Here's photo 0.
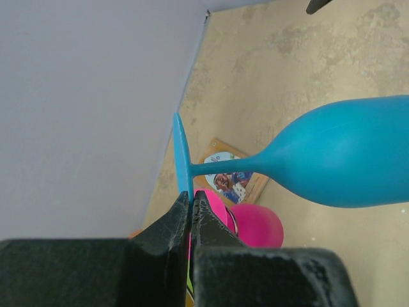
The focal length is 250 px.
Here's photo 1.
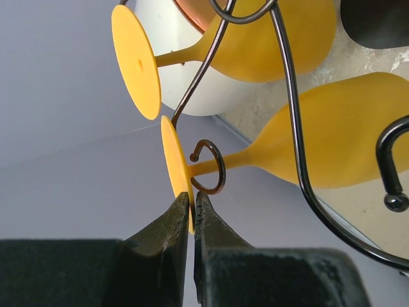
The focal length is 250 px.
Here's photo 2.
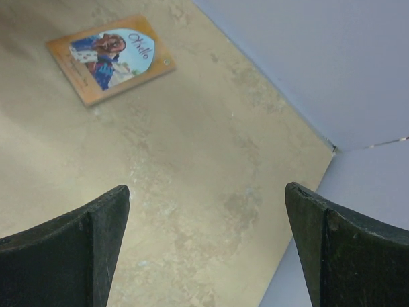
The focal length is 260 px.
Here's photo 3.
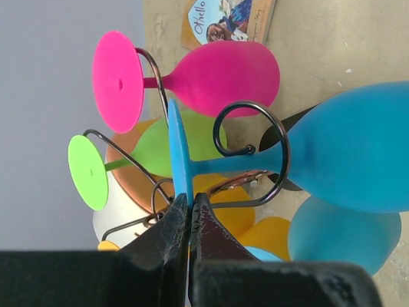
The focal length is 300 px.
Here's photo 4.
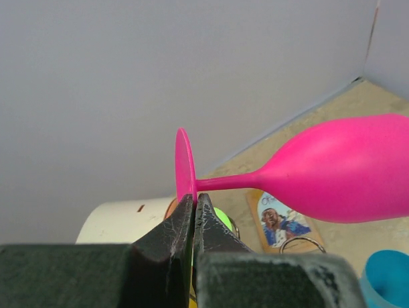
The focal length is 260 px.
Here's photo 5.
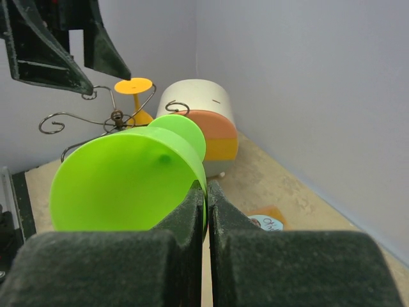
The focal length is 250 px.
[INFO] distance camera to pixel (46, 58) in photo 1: 476 mm.
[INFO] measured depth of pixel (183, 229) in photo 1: 93 mm.
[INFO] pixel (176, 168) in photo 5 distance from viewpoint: 178 mm.
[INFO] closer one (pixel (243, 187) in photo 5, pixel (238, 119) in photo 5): Pixel (243, 187) in photo 5.
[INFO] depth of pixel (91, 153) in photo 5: 135 mm.
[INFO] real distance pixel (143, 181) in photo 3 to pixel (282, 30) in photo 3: 323 mm.
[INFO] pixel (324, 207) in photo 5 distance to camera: 703 mm.
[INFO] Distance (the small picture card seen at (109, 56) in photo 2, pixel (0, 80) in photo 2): 178 mm.
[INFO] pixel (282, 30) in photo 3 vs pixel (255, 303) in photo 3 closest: Pixel (255, 303) in photo 3.
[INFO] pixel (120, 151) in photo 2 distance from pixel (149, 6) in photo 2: 322 mm.
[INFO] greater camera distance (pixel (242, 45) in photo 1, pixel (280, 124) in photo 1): Pixel (242, 45) in photo 1.
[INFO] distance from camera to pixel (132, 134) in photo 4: 621 mm.
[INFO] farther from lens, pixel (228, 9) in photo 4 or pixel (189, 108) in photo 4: Pixel (189, 108) in photo 4.
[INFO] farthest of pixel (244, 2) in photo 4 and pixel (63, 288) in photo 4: Pixel (244, 2) in photo 4.
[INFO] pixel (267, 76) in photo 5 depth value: 739 mm.
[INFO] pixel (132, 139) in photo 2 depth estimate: 491 mm.
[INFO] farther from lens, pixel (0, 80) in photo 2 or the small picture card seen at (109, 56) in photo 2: The small picture card seen at (109, 56) in photo 2.
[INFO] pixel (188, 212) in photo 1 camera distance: 114 mm.
